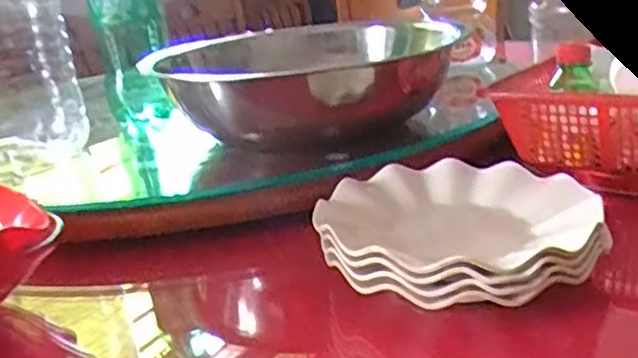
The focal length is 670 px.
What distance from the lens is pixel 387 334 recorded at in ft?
1.44

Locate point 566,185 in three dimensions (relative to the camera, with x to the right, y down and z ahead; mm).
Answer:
(178, 5, 481)

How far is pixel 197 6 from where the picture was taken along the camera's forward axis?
186.2 cm

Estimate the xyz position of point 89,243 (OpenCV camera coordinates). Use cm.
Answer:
(-20.1, 5.6, 58.4)

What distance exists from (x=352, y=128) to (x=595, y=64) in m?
0.23

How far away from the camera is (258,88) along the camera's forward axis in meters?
0.56

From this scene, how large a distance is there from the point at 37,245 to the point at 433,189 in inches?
11.59

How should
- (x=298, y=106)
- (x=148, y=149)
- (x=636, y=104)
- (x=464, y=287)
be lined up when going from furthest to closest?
(x=148, y=149) → (x=298, y=106) → (x=636, y=104) → (x=464, y=287)

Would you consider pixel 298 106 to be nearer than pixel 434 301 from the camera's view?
No

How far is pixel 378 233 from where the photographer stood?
1.681ft

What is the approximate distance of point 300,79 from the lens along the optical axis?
547mm

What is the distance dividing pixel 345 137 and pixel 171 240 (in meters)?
0.19

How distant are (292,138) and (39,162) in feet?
1.03

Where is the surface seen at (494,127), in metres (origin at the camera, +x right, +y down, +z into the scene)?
(0.172, -0.051, 0.655)

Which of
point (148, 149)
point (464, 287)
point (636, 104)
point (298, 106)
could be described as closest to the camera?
point (464, 287)

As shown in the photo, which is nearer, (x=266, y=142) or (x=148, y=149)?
(x=266, y=142)

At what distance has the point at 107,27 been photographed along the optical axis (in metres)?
0.77

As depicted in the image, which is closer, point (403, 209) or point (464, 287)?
point (464, 287)

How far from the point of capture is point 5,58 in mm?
657

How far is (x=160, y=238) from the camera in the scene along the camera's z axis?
1.930 feet

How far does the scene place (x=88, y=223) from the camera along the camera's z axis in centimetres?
57.7

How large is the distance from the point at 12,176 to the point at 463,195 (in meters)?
0.51

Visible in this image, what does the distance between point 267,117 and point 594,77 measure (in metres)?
0.31
